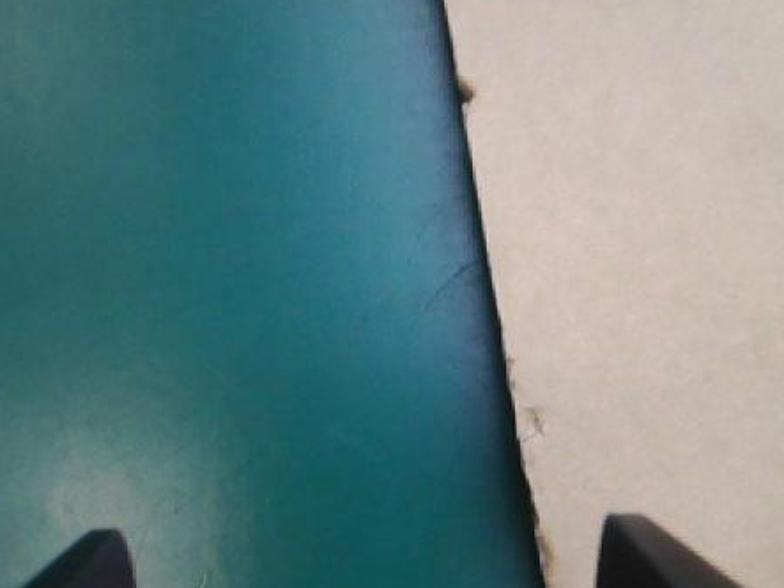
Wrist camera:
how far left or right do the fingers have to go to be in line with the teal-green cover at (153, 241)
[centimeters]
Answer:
Around 5.8 centimeters to the left.
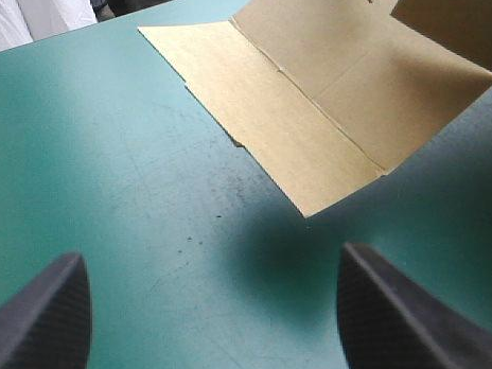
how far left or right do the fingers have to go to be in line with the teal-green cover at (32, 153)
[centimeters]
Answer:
Around 16.9 centimeters to the left.
